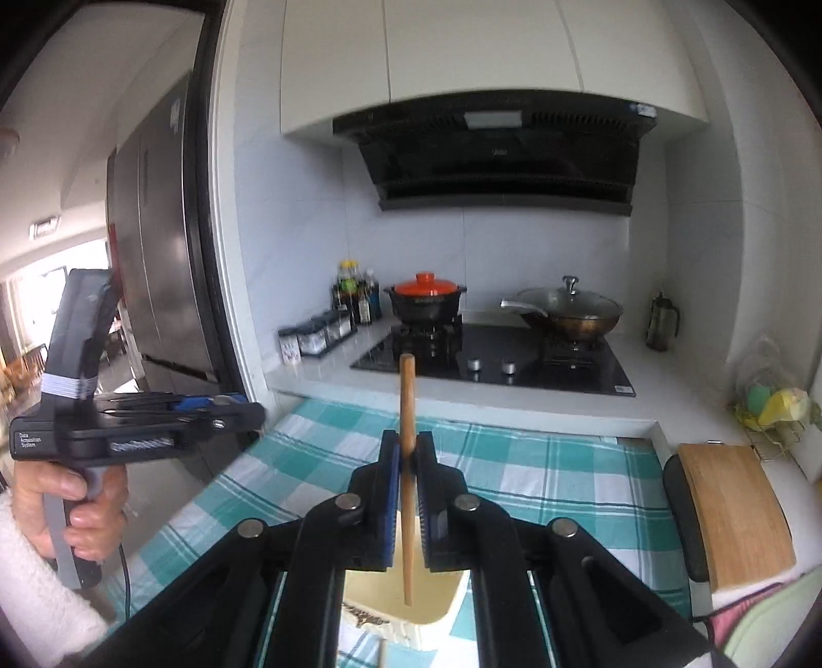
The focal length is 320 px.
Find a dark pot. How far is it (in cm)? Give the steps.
Position in the image: (437, 309)
Edges: (392, 305), (459, 305)
Span in pixels = 459 − 392 = 67 px
True span ≈ 19.8 cm
Depth = focal length × true span ÷ span in pixels = 320 × 19.8 ÷ 67 = 94.6 cm
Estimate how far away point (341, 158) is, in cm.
109.2
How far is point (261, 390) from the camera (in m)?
0.870
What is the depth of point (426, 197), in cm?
99.7
